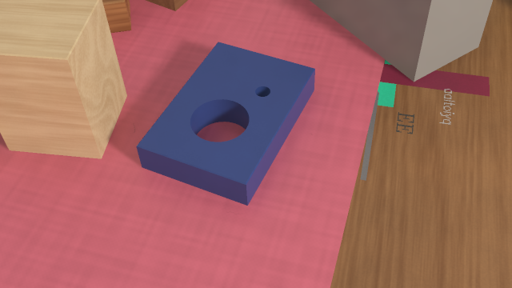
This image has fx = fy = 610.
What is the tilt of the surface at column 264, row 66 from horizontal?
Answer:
0 degrees
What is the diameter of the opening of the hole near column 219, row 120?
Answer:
3 centimetres
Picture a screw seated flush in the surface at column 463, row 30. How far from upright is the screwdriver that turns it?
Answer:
90 degrees
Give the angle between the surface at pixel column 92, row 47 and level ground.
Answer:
90 degrees
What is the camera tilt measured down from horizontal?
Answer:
48 degrees
